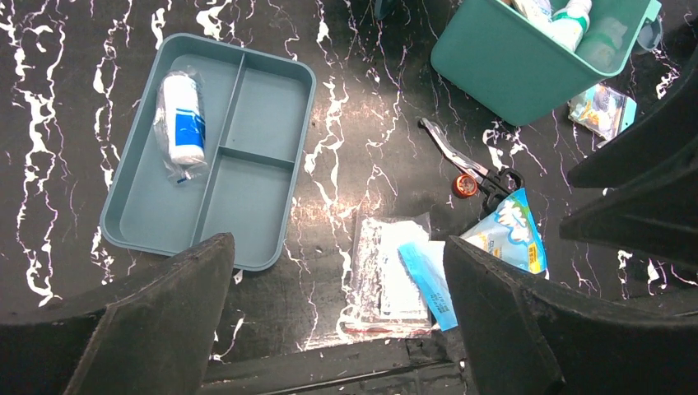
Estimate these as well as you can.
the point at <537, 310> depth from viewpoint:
0.08 meters
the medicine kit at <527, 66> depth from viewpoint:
0.35 meters
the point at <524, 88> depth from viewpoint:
0.37 meters
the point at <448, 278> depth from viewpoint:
0.14 meters
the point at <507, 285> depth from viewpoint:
0.09 meters
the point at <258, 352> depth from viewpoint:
0.33 meters
